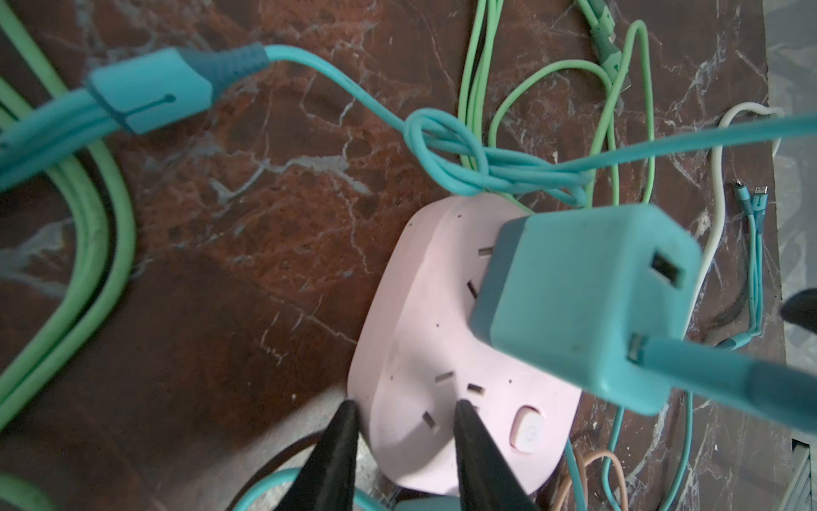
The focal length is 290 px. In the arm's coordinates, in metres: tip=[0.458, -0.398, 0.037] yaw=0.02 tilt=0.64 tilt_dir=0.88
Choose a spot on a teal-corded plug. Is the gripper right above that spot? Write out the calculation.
Teal-corded plug: at (588, 281)
Going straight down, the gripper lands at: (404, 419)
Offset right in the image ~ 0.023 m
Offset up in the image ~ 0.045 m
Image right, in the arm's axes = (cos(yaw), sin(yaw)) = (cos(0.02), sin(0.02)) = (1.000, 0.020)
Image up, in the arm's axes = (-sin(yaw), cos(yaw)) = (-0.020, 1.000)
Move = offset right * image right + offset up * image up = 0.023 * (1.000, 0.020) + 0.045 * (-0.020, 1.000) = (0.022, 0.045) m
New position = tip + move = (0.458, -0.398) + (0.022, 0.045) = (0.480, -0.353) m
Distance to move = sqrt(0.022**2 + 0.045**2) = 0.050 m
Lined up (within 0.02 m)? 0.050 >= 0.02, so no
